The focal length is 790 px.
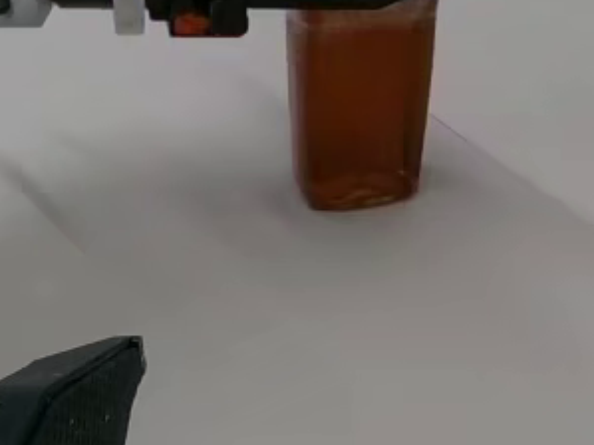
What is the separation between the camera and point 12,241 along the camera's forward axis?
0.331 meters

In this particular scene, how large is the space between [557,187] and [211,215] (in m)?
0.153

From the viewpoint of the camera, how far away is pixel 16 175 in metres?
0.370

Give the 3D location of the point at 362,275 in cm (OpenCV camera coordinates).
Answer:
(2.6, 2.1, 30.5)

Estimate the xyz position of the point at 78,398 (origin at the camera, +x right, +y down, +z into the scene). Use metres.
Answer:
(-0.023, 0.018, 0.081)

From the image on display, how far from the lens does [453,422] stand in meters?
0.243

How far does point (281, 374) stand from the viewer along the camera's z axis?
26.3cm

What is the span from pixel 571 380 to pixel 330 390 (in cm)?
8.0

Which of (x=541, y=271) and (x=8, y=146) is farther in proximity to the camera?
(x=8, y=146)

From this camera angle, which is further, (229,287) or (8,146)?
(8,146)

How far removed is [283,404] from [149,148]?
175mm

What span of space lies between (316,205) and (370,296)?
0.059 m

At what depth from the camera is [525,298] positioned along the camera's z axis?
0.946ft

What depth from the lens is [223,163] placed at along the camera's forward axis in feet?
1.218

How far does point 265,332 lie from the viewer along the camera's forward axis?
281 millimetres

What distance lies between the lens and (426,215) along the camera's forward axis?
334 mm

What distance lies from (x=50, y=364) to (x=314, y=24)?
21.9 cm

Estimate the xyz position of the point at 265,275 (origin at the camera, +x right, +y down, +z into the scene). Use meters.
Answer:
(-0.012, 0.021, 0.307)

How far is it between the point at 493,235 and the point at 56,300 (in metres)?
0.176

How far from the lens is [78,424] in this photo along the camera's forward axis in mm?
81
